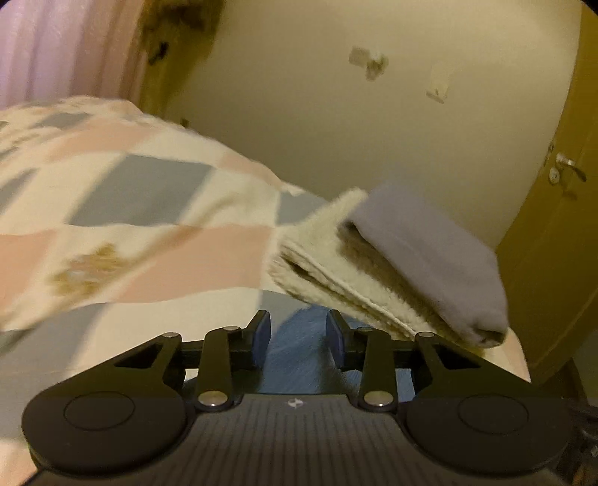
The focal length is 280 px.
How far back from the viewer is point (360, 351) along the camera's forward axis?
100 mm

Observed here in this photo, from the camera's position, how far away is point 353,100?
3.775ft

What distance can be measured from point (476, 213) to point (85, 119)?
4.867 ft

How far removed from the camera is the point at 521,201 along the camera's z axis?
0.930 m

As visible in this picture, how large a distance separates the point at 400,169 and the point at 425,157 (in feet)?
0.429

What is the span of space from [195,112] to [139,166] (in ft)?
5.299

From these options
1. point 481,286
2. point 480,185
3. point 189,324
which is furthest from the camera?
point 480,185

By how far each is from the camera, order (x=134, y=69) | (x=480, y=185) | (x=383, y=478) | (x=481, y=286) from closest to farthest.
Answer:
(x=383, y=478) < (x=481, y=286) < (x=480, y=185) < (x=134, y=69)

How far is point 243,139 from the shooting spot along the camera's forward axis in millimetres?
1515

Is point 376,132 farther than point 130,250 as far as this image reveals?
Yes

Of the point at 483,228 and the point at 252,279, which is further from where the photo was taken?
the point at 483,228

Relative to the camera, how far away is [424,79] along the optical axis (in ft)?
3.132

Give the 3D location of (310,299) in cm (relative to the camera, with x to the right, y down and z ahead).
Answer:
(1.4, 4.5, 26.5)

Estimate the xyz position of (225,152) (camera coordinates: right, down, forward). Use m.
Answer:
(-0.121, -0.170, 0.441)

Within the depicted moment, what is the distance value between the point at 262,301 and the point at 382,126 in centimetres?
117.3

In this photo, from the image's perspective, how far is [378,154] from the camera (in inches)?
47.28

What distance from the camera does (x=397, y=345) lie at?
0.317ft

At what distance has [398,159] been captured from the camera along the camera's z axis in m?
1.163

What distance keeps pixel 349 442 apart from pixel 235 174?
1.339ft

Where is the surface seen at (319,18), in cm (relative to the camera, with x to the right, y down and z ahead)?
(11.8, -117.8, 102.7)

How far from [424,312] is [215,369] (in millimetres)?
222

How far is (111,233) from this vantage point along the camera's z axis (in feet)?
0.792

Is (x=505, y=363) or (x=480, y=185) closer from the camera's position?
(x=505, y=363)
